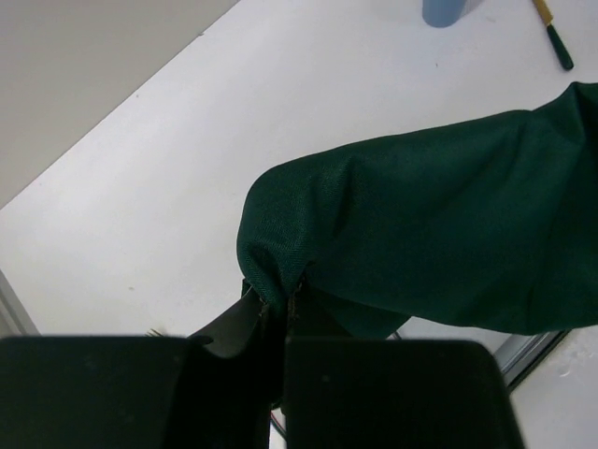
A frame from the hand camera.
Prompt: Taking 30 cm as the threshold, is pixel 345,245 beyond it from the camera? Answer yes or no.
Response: No

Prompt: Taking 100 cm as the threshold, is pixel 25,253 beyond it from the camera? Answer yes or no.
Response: No

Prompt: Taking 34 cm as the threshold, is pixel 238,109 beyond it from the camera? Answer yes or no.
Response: Yes

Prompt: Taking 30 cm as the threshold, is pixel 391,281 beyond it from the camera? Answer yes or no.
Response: No

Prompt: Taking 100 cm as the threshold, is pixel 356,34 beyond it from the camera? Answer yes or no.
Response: No

